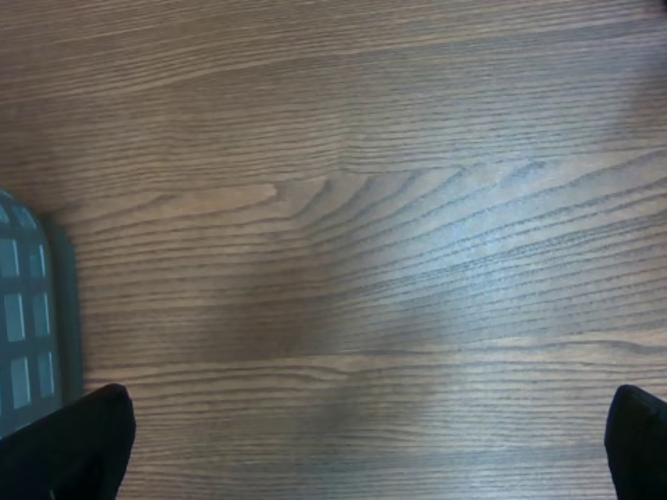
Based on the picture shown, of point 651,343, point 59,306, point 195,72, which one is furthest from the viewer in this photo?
point 195,72

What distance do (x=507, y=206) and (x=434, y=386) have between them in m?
0.133

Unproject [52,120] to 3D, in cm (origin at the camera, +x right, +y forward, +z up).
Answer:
(-21.1, 35.2, 9.8)

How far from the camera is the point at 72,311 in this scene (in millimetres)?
332

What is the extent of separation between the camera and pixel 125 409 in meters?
0.096

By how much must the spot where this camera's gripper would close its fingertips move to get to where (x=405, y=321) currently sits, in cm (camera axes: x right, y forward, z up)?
(4.4, 21.2, -1.5)

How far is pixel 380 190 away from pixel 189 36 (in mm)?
184

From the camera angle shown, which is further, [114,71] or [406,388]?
[114,71]

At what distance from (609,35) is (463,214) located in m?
0.162

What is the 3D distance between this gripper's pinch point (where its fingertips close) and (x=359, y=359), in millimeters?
219

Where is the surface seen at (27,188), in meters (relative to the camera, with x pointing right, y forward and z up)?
(-0.229, 0.351, 0.046)

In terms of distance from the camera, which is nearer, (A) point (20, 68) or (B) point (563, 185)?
(B) point (563, 185)

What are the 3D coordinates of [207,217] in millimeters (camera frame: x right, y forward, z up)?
(-90, 331, 23)

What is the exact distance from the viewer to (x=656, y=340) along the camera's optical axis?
0.284 m

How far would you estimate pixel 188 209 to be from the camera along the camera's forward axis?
0.333 m

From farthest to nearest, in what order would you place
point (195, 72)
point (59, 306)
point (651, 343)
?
point (195, 72)
point (59, 306)
point (651, 343)

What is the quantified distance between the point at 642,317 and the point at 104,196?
1.271ft

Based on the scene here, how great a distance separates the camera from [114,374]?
33.2 centimetres

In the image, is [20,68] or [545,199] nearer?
[545,199]

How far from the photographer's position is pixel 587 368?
0.289 metres

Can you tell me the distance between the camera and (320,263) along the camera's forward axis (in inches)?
12.50

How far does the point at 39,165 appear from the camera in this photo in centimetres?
35.1

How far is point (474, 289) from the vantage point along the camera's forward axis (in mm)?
302

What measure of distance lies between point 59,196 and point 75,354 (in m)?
0.117

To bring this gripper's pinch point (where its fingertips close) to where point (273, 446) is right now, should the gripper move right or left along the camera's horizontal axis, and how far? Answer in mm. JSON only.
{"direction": "left", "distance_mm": 47}

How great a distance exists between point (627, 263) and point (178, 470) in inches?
13.40

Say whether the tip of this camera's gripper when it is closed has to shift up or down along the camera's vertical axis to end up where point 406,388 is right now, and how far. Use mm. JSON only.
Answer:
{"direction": "down", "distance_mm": 60}
